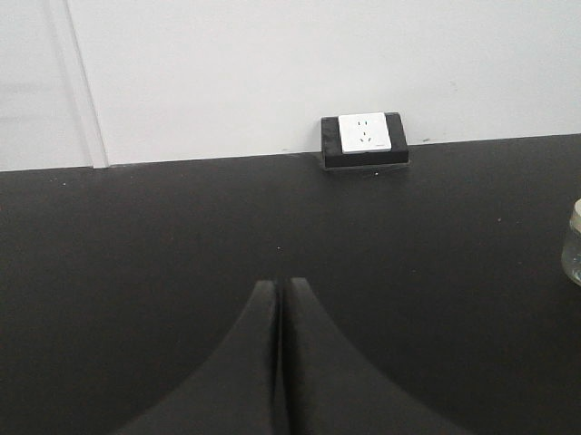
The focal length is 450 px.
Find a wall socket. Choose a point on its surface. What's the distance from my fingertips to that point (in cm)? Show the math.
Where the fingertips would meet: pixel (281, 308), depth ≈ 12.0 cm
Wall socket: pixel (364, 131), depth ≈ 80.3 cm
Forward = object depth − fingertip depth = 80.3 − 12.0 = 68.3 cm
Right of the fingertips ≈ 15.1 cm
Down from the fingertips ≈ -14.8 cm
Distance = √(forward² + right² + down²) = √(68.3² + 15.1² + (-14.8)²) = 71.5 cm
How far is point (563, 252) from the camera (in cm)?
46.5
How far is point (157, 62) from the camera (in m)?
0.794
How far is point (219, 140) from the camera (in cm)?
86.2
